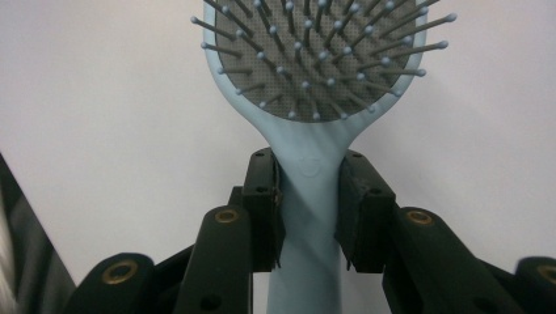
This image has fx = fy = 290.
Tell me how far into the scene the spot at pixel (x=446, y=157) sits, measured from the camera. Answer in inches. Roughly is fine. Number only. 7
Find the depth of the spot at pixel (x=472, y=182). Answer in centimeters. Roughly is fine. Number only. 17
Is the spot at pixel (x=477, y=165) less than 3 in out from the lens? no
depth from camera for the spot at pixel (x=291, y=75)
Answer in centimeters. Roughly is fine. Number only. 8
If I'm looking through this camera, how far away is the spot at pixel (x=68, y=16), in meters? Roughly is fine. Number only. 0.22
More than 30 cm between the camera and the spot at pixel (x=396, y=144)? no
